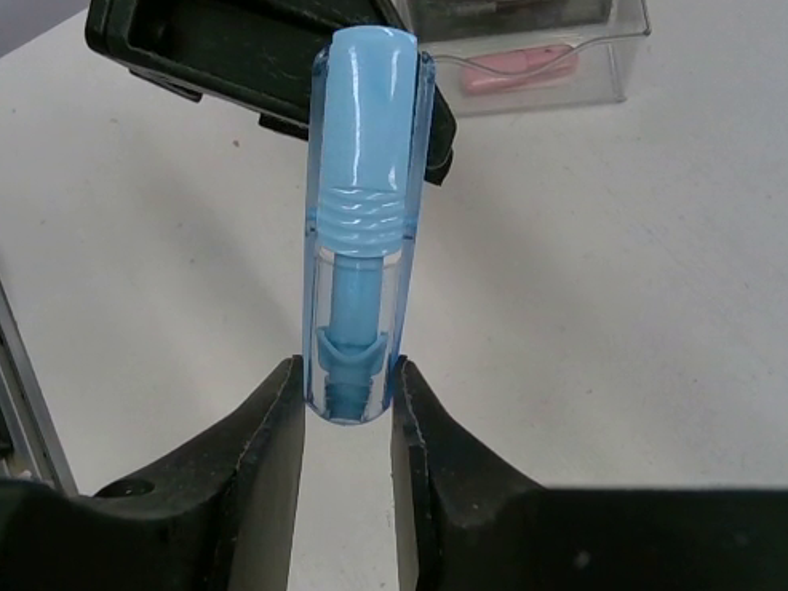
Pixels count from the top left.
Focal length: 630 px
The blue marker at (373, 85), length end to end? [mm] 84 millimeters, roughly.
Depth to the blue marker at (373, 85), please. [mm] Depth: 126 millimeters.
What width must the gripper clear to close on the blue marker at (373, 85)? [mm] I'd put it at 24 millimeters.
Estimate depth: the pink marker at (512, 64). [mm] Looks like 457 millimeters.
